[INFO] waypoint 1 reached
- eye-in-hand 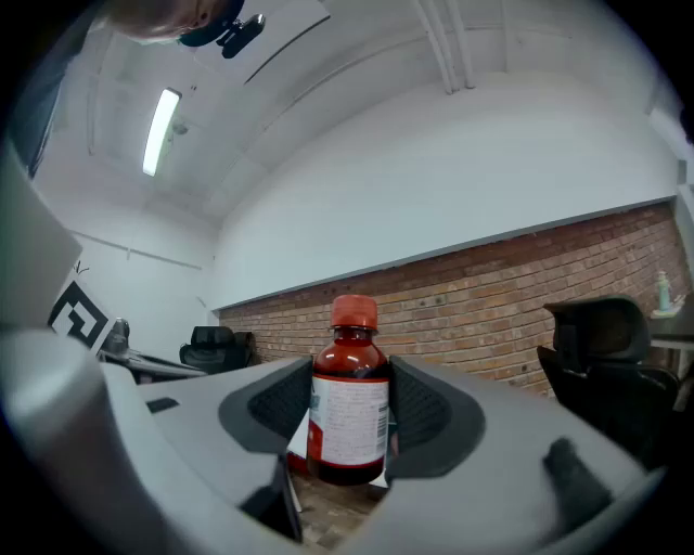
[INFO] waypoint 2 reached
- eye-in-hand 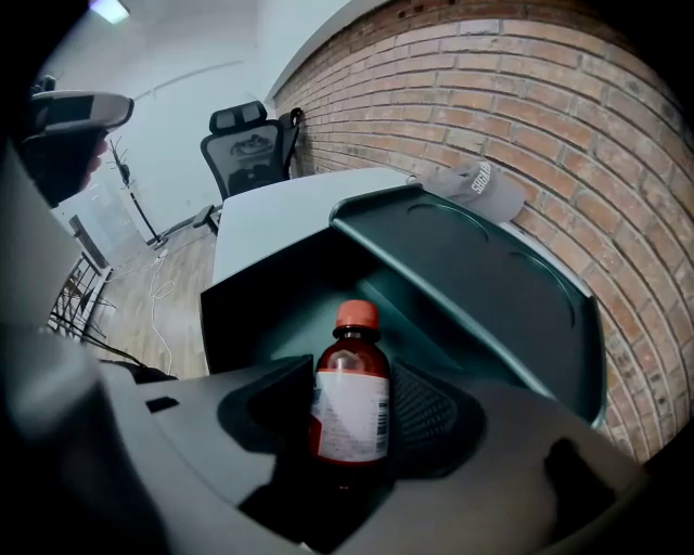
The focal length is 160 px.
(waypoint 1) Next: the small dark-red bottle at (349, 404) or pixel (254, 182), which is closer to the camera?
small dark-red bottle at (349, 404)

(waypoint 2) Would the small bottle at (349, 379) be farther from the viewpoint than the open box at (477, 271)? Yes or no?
No

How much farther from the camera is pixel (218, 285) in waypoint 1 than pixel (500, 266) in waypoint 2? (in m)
2.12

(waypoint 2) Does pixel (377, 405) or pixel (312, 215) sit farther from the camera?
pixel (312, 215)

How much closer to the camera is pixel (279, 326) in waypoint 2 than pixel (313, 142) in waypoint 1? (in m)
1.37

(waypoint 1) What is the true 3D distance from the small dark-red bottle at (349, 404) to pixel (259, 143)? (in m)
2.50

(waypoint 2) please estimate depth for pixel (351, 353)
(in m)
0.09

